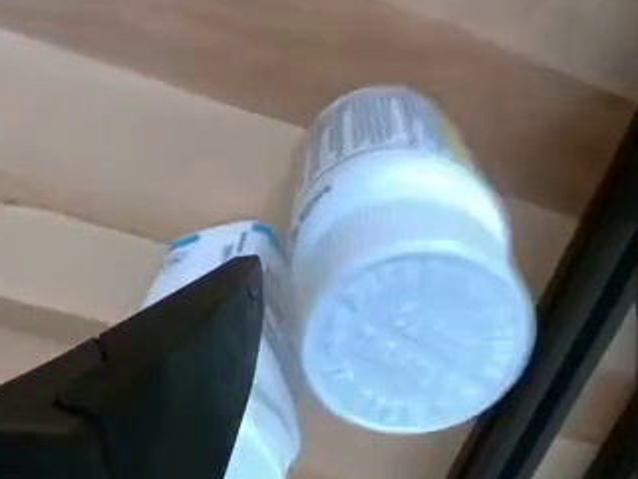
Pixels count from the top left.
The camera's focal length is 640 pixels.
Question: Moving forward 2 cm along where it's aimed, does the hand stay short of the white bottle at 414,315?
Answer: Nope.

